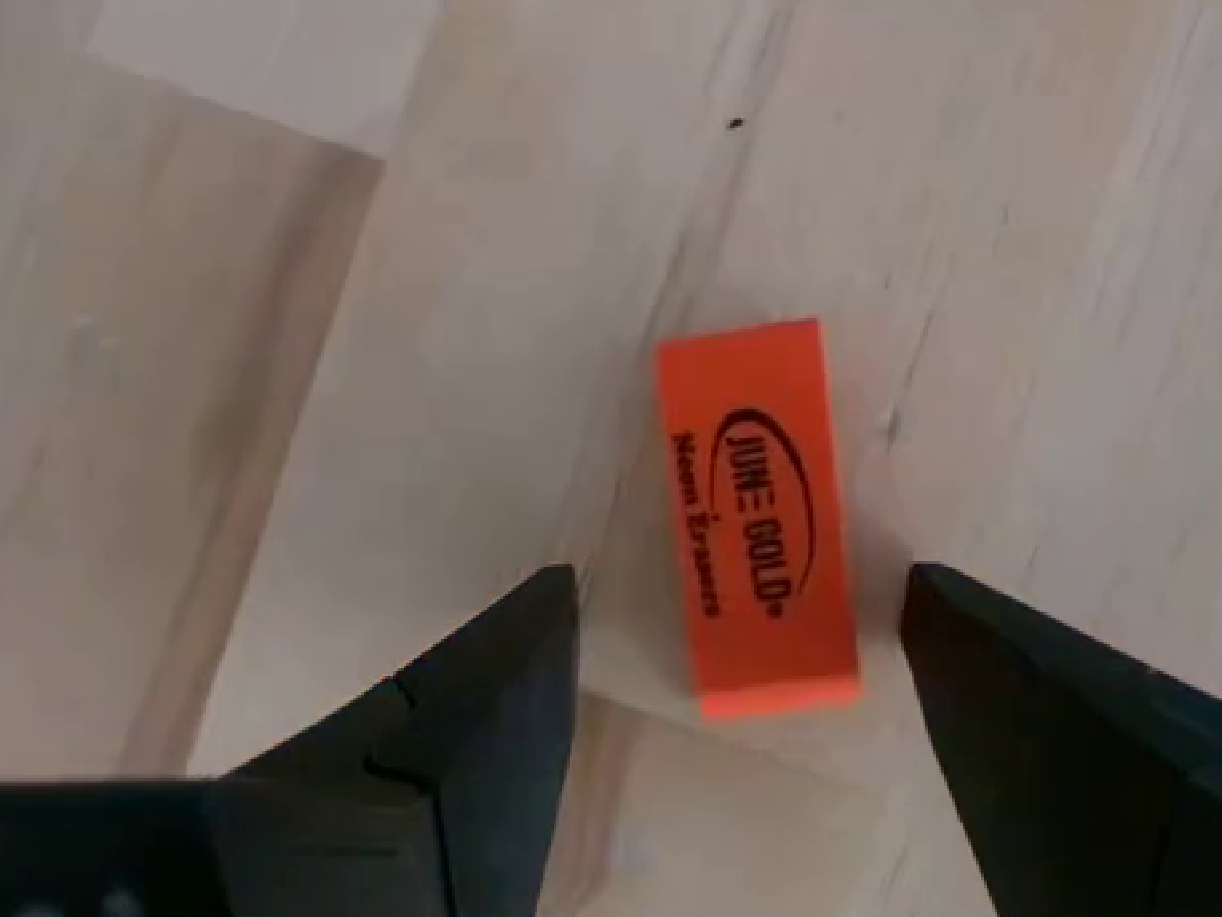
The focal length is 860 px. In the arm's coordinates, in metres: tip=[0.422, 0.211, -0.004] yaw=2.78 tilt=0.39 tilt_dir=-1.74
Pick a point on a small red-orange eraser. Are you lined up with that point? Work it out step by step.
Small red-orange eraser: pixel (752, 546)
Going straight down, the gripper lands at: (757, 596)
Gap right in the image ≈ -0.001 m
Gap up in the image ≈ 0.007 m
Image right, in the arm's axes = (cos(yaw), sin(yaw)) = (cos(2.78), sin(2.78)) = (-0.935, 0.354)
Image up, in the arm's axes = (-sin(yaw), cos(yaw)) = (-0.354, -0.935)
Move = gap right × image right + gap up × image up = -0.001 × (-0.935, 0.354) + 0.007 × (-0.354, -0.935) = (-0.002, -0.007) m
Target = tip + move = (0.422, 0.211) + (-0.002, -0.007) = (0.420, 0.204) m
Length of the move = √((-0.002)² + (-0.007)²) = 0.007 m
Lined up (within 0.02 m)? 0.007 < 0.02, so yes
